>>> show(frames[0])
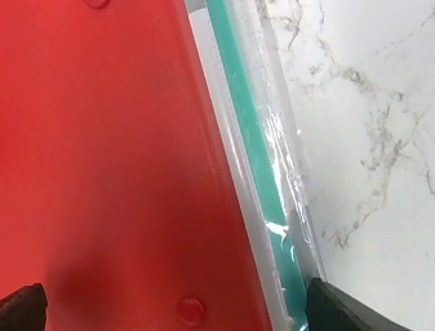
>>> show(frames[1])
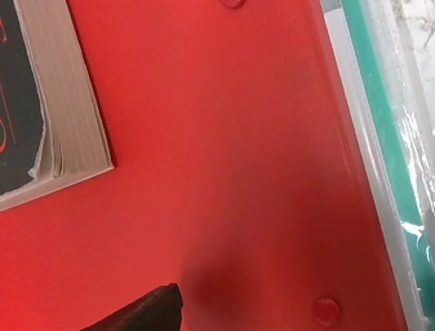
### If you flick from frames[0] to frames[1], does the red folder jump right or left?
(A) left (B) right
B

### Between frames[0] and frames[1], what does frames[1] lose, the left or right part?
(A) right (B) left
A

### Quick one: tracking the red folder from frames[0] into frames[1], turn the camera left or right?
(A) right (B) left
A

